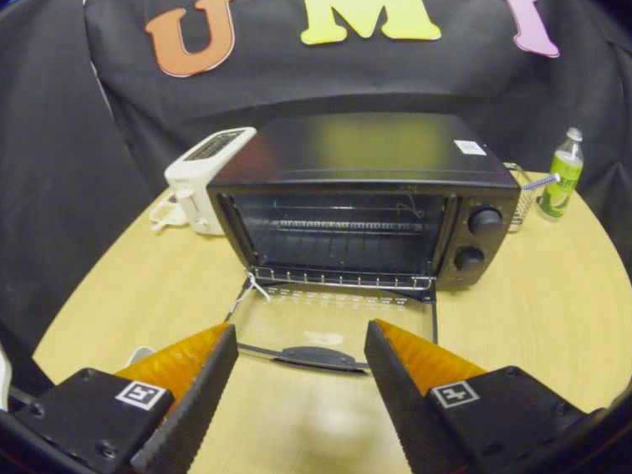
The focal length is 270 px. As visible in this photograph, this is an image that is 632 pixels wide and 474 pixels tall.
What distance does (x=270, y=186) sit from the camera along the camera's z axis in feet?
0.845

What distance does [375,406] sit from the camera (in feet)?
0.746

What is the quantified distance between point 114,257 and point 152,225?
0.131 meters

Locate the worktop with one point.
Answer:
[538, 318]

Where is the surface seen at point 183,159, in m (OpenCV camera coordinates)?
(-0.245, -0.163, 0.436)

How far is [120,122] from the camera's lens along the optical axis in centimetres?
64.9

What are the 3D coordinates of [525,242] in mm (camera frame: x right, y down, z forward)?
(359, 17, 356)

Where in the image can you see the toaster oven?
(364,201)

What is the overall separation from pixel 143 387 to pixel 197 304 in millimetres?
327

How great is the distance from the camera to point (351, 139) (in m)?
0.312

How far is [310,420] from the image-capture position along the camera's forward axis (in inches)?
8.74

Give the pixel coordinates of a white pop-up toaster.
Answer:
(200, 180)

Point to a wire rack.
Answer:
(341, 226)

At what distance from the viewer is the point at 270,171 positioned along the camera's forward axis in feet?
0.894

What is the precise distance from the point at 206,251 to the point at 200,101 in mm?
501

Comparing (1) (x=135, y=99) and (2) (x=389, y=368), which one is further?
(1) (x=135, y=99)

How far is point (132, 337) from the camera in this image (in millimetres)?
311

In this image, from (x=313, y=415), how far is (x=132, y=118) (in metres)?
0.994

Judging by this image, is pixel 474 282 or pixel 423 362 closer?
pixel 423 362

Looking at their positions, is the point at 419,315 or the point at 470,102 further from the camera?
the point at 470,102

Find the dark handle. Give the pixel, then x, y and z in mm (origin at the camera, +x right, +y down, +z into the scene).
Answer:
(319, 357), at (6, 156, 275)

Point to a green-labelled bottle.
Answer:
(562, 171)

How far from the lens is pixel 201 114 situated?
0.635 m
